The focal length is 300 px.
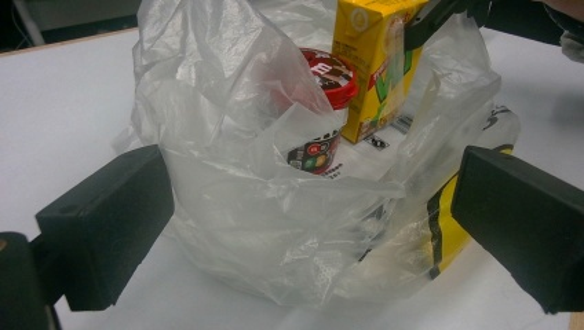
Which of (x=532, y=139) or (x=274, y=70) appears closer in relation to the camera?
(x=274, y=70)

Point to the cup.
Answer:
[327,87]

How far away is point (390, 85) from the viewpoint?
0.246 meters

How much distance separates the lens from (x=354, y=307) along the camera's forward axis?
0.527 feet

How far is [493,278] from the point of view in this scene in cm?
18.2

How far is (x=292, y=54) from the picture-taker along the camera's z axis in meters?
0.126

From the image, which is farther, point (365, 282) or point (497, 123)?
point (497, 123)

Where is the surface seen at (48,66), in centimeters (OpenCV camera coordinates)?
(-25.6, -10.4, 31.2)

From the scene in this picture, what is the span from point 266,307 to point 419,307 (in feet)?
0.277

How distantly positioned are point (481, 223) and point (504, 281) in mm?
150

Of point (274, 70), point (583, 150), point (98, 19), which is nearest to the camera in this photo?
point (274, 70)

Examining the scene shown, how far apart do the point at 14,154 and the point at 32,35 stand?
1.497 m

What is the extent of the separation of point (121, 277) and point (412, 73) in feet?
0.894

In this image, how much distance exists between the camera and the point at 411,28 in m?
0.215

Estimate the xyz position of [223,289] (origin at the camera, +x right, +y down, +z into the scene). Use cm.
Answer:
(-3.7, 6.7, 16.1)

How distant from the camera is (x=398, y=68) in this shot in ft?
0.784

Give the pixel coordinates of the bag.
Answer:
[262,220]

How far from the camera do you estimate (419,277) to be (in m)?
0.146

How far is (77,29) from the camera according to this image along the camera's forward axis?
140.0 centimetres
